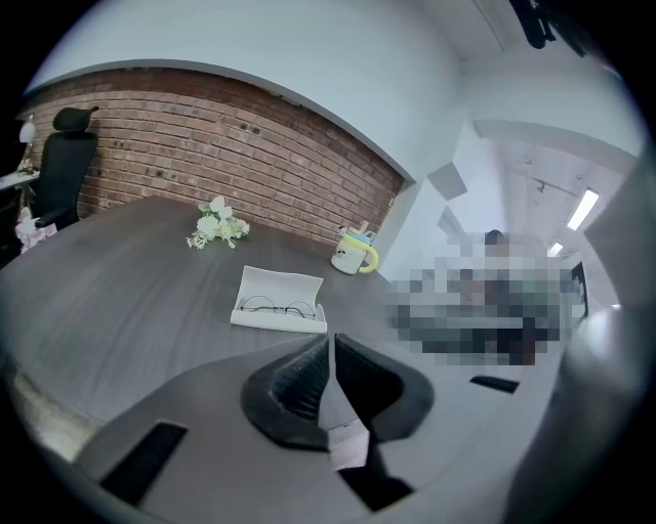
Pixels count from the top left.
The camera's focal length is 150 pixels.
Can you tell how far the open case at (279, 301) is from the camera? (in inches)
about 11.5 in
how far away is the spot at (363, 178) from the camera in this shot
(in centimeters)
about 94.6 cm
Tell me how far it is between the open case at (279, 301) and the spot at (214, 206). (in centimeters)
about 33.5 cm
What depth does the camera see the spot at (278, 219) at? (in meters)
about 0.872 m
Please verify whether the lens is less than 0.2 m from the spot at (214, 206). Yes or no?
no
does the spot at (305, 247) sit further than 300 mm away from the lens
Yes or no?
yes
